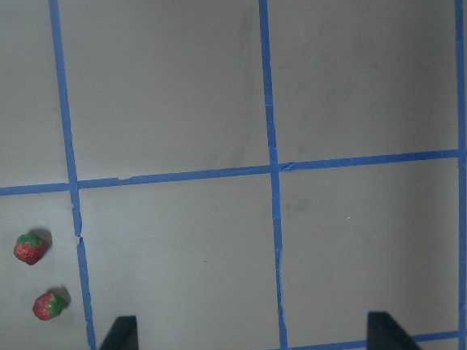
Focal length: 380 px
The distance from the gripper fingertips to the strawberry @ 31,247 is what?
0.356 meters.

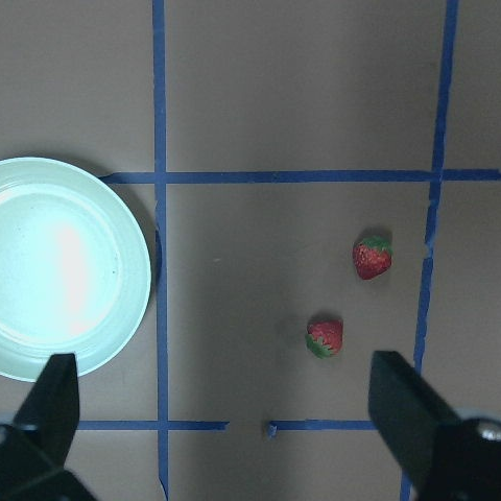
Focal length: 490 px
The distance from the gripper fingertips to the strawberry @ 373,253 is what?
0.285 meters.

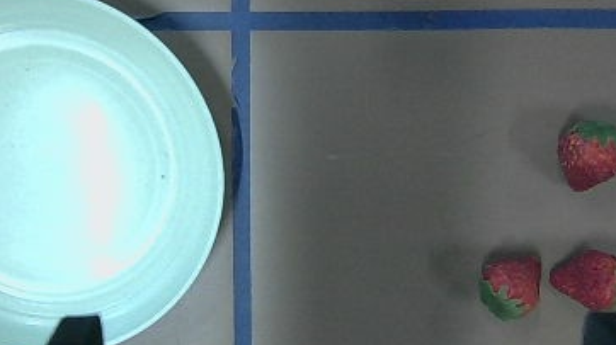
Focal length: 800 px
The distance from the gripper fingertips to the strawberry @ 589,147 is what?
0.280 meters.

